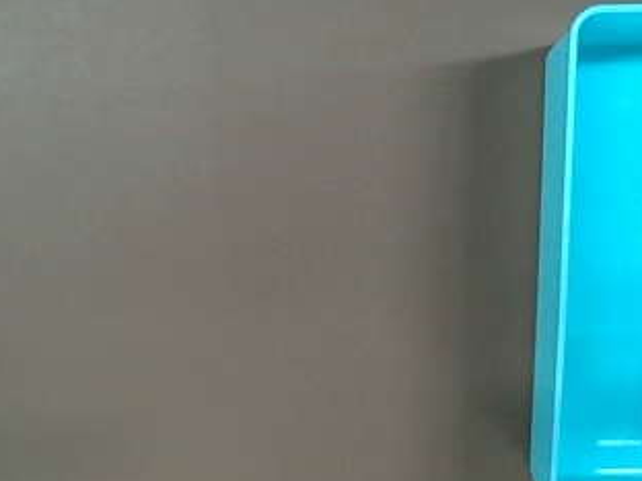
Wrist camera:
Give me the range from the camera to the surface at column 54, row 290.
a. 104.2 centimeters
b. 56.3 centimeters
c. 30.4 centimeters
b.
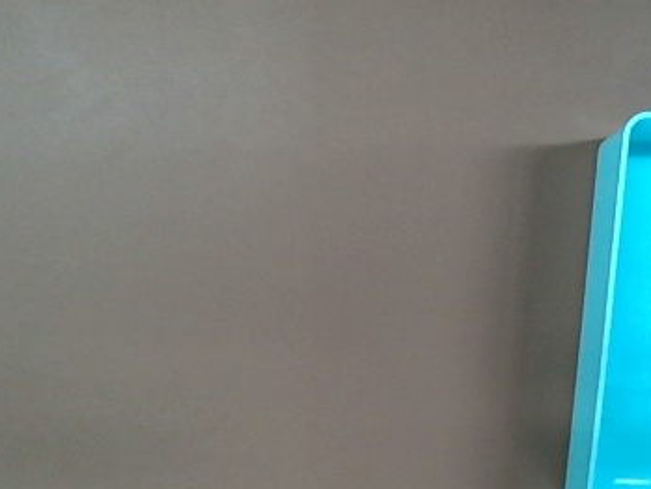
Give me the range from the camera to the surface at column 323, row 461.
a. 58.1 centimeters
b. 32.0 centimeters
a.
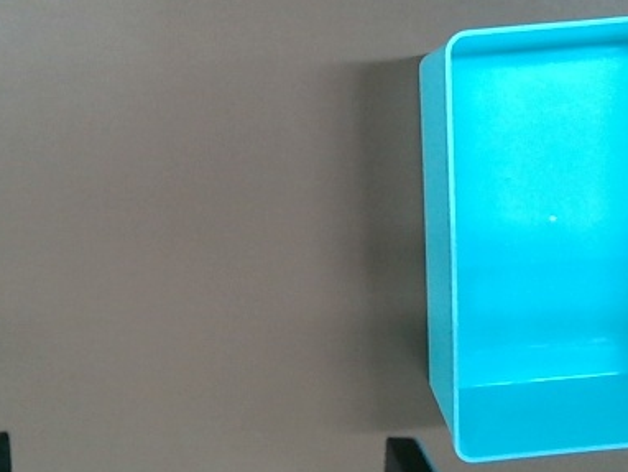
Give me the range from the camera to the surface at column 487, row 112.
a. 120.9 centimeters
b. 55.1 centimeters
b.
